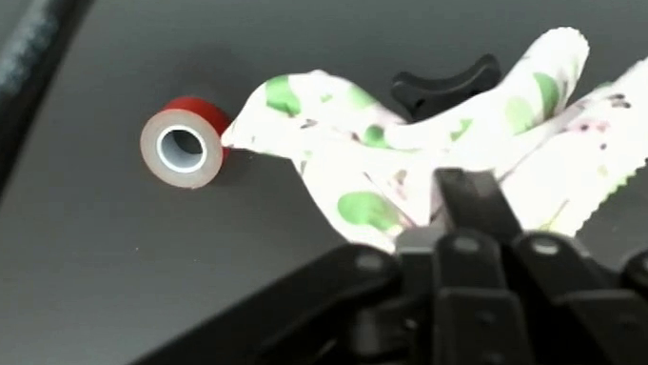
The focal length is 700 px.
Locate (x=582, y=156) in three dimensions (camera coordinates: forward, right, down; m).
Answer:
(0.175, 0.065, -0.007)

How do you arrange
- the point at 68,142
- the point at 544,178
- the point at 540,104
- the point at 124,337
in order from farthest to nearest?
the point at 124,337 → the point at 68,142 → the point at 540,104 → the point at 544,178

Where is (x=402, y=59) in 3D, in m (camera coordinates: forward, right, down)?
(0.414, 0.047, -0.074)

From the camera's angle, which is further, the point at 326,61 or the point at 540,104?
the point at 326,61

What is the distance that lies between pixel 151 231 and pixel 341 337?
1.304ft

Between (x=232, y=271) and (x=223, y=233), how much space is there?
0.030m

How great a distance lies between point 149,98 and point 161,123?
2.5 centimetres

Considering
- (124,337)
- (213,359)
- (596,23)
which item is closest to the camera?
(213,359)

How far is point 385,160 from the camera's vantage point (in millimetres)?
188

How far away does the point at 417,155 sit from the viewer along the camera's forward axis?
0.606 ft

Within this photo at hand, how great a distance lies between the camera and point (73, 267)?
51.9 cm

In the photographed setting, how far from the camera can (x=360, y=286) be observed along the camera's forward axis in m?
0.115

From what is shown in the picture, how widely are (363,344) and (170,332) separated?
435 mm

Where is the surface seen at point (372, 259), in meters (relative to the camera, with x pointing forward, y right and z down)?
(0.121, 0.008, 0.013)

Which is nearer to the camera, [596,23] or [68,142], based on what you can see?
[596,23]

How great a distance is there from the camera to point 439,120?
0.619 ft

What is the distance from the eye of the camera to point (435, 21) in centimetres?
40.2

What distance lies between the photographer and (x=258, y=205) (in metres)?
0.473

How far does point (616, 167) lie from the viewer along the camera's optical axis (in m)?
0.177

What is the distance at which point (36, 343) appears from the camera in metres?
0.557

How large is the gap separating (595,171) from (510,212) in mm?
42

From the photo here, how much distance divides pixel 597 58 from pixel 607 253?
13.1 cm
